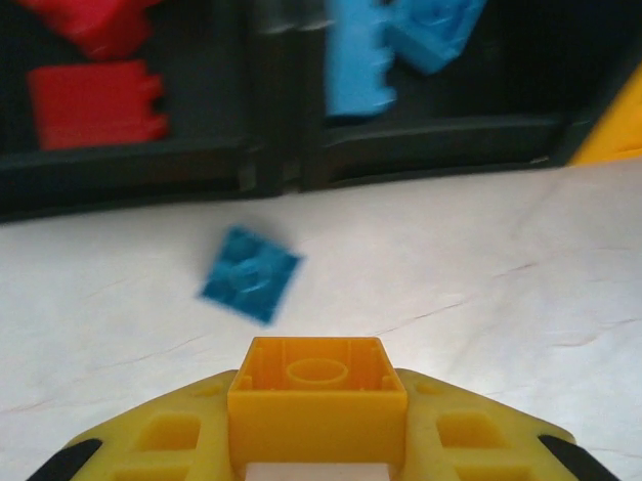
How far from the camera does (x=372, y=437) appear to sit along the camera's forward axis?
2.63 inches

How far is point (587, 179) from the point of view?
0.210 metres

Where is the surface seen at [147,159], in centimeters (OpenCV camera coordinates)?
(-5.7, -2.7, 13.0)

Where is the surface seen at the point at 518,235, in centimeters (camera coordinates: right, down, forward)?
(10.0, -0.2, 20.4)

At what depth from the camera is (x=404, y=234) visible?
19.3 cm

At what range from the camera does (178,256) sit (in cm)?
17.4

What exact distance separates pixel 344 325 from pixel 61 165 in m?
0.129

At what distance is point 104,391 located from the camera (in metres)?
0.169

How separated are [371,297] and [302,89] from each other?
10.6 cm

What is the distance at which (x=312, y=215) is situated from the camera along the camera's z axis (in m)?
0.184

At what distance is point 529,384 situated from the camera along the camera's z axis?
0.208 metres

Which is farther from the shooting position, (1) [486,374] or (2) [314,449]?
(1) [486,374]

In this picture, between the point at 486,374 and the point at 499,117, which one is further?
the point at 486,374

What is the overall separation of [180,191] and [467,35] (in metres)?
0.153

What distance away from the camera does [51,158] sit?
0.124 meters

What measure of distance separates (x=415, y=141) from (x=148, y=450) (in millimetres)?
126

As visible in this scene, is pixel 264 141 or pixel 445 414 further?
pixel 264 141

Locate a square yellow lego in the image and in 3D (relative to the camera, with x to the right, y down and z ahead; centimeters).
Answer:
[317, 400], at (0.0, 2.6, 6.4)
